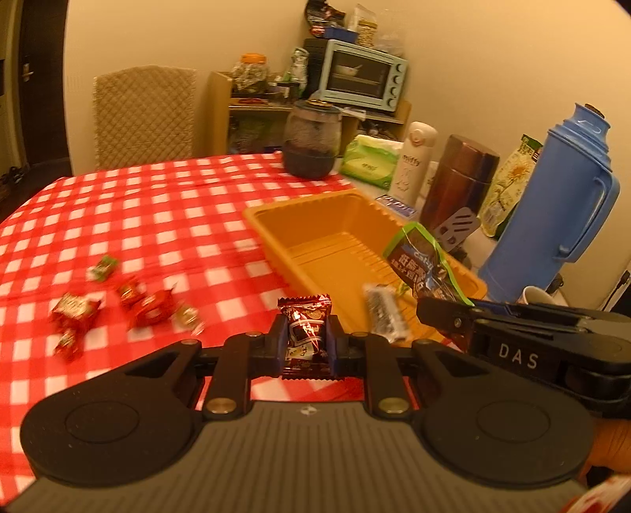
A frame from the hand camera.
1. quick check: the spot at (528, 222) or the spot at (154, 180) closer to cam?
The spot at (528, 222).
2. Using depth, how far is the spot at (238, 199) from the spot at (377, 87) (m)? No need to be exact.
Approx. 1.12 metres.
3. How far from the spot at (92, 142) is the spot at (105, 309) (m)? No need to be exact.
Approx. 1.24 metres.
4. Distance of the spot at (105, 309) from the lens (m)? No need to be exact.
Approx. 0.28 metres.
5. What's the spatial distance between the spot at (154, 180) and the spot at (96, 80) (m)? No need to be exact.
Approx. 0.73 metres.
